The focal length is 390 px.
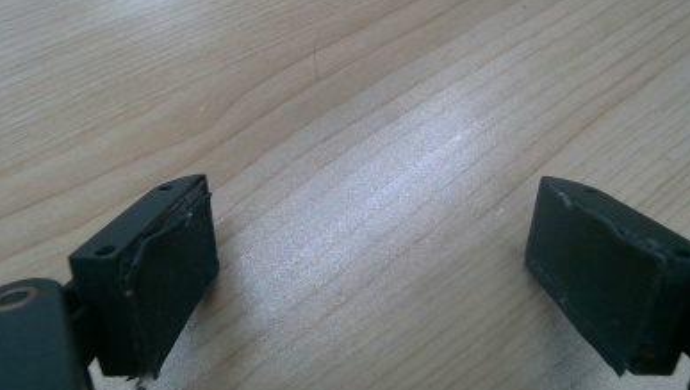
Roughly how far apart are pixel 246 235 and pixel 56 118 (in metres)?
0.073

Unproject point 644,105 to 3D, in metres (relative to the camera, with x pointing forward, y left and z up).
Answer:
(0.123, -0.096, 0.029)

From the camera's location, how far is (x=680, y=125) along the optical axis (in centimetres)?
12.0

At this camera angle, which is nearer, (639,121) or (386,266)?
(386,266)

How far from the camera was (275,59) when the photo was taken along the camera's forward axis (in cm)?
13.0

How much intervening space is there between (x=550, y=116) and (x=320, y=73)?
74 millimetres

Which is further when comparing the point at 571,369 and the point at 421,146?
the point at 421,146

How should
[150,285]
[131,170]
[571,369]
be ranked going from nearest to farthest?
[150,285]
[571,369]
[131,170]

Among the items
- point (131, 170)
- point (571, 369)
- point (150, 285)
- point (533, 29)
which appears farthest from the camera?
point (533, 29)

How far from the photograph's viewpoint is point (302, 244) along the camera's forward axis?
10.2cm

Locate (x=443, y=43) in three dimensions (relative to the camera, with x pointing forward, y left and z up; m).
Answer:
(0.134, -0.034, 0.052)

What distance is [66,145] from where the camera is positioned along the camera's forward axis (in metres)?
0.115

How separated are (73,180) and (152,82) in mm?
39

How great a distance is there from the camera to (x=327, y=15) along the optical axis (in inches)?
5.49

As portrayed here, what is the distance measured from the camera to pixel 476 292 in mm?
97

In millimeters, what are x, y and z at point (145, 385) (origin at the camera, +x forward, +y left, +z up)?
(88, 46, -44)

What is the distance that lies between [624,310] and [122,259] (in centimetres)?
8.6

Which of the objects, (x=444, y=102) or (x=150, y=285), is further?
(x=444, y=102)

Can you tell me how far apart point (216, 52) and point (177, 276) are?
3.40 inches

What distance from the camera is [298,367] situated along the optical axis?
89 millimetres

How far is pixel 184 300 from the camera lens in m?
0.076

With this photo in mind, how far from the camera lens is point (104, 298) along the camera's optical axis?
0.198ft

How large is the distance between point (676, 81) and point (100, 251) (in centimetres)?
17.0
